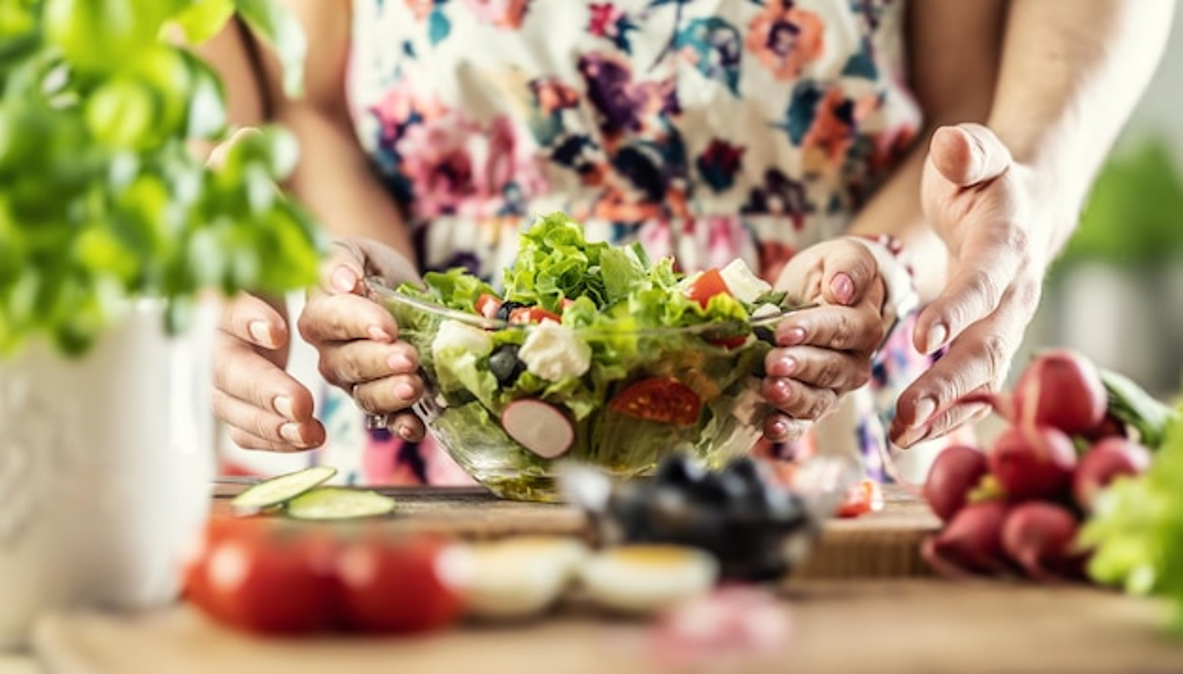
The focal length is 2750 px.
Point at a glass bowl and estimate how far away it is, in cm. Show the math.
Pixel: (584, 404)
Edges: (426, 386), (766, 404)
Apparent span = √((766 - 426)² + (404 - 386)²) = 340 px
Actual span ≈ 19.6 cm
Distance from the camera = focal length × actual span / apparent span = 2750 × 19.6 / 340 = 158.5 cm
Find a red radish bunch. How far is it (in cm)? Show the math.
Pixel: (1030, 474)
Edges: (957, 574), (1100, 376)
Apparent span = √((1100 - 957)² + (574 - 376)²) = 244 px
Actual span ≈ 12.2 cm
Distance from the camera = focal length × actual span / apparent span = 2750 × 12.2 / 244 = 137.5 cm
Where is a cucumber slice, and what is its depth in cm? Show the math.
Pixel: (339, 505)
Edges: (288, 505), (394, 503)
Apparent span = √((394 - 288)² + (505 - 503)²) = 106 px
Actual span ≈ 5.9 cm
Distance from the camera = focal length × actual span / apparent span = 2750 × 5.9 / 106 = 153.1 cm
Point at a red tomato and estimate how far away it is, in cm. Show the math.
Pixel: (271, 580)
Edges: (205, 572), (335, 589)
Apparent span = √((335 - 205)² + (589 - 572)²) = 131 px
Actual span ≈ 5.7 cm
Distance from the camera = focal length × actual span / apparent span = 2750 × 5.7 / 131 = 119.7 cm
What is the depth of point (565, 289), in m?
1.666
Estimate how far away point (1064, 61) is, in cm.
198.6
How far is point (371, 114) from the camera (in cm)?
200.7
